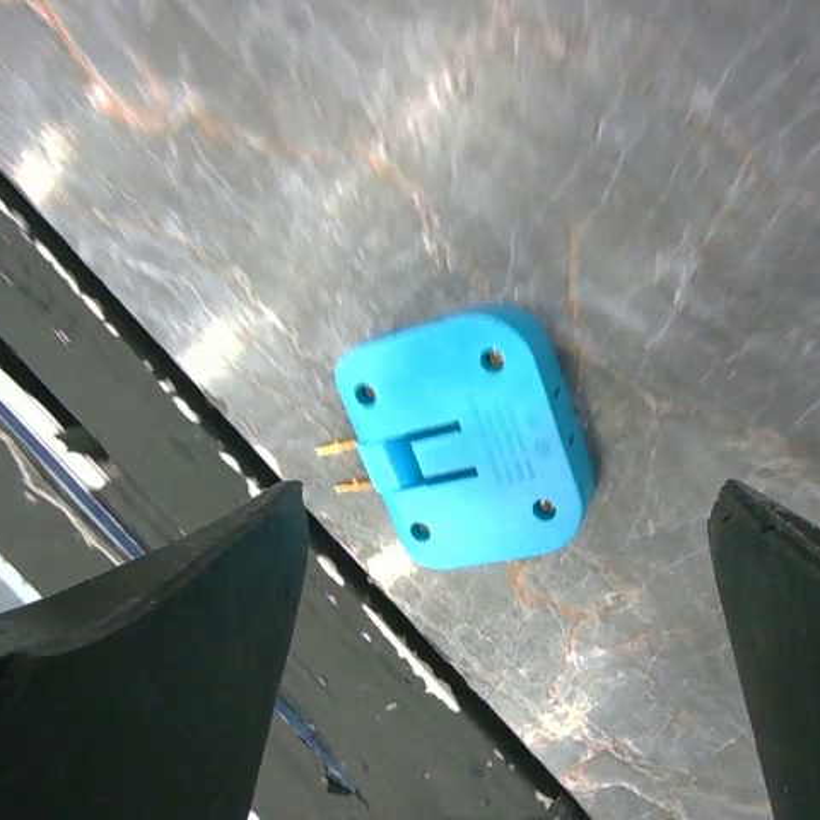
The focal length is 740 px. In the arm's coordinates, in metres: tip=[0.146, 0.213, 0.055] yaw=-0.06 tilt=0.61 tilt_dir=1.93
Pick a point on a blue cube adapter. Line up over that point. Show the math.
Blue cube adapter: pixel (451, 385)
Spot straight below the gripper: (544, 440)
Error right in the image ≈ -0.023 m
Error up in the image ≈ 0.013 m
Image right, in the arm's axes = (cos(yaw), sin(yaw)) = (cos(-0.06), sin(-0.06)) = (0.998, -0.060)
Image up, in the arm's axes = (-sin(yaw), cos(yaw)) = (0.060, 0.998)
Move = error right · image right + error up · image up = -0.023 · (0.998, -0.060) + 0.013 · (0.060, 0.998) = (-0.022, 0.014) m
Target = tip + move = (0.146, 0.213) + (-0.022, 0.014) = (0.124, 0.227) m
Length of the move = √((-0.022)² + 0.014²) = 0.026 m
Already lined up (within 0.02 m)? 0.026 ≥ 0.02, so no
